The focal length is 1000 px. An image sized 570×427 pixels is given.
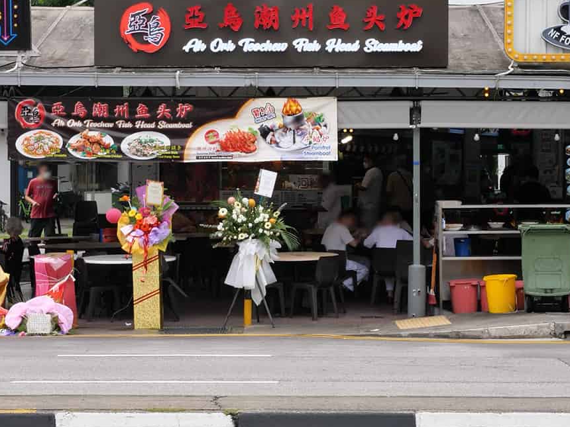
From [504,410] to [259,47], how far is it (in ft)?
26.9

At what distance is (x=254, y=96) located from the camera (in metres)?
15.2

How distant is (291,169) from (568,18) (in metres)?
6.95

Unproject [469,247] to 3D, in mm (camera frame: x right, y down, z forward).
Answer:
(2832, 528, 15446)

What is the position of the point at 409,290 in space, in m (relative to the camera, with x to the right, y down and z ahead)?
(1.83, 1.12, 14.72)

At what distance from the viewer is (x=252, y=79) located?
14.0 m

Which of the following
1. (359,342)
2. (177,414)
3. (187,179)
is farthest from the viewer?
(187,179)

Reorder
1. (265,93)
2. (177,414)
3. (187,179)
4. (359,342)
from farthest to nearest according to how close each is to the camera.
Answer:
1. (187,179)
2. (265,93)
3. (359,342)
4. (177,414)

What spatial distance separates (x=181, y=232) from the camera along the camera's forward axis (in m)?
18.5

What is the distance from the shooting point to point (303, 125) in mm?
14272

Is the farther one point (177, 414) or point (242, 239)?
point (242, 239)

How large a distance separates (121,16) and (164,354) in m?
5.50

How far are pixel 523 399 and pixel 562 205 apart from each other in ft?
24.2

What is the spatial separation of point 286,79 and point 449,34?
344 cm

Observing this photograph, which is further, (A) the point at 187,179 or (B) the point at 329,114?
(A) the point at 187,179

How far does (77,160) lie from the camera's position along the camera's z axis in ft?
46.9

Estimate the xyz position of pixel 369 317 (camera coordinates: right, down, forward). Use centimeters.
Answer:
(128, 158, 1524)

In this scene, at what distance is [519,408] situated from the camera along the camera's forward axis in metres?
7.60

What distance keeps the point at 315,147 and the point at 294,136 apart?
1.14 ft

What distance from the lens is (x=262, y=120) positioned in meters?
14.3

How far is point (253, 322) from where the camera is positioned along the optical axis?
14856 mm

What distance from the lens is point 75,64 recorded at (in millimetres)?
14712

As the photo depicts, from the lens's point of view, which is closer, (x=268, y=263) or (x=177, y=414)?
(x=177, y=414)
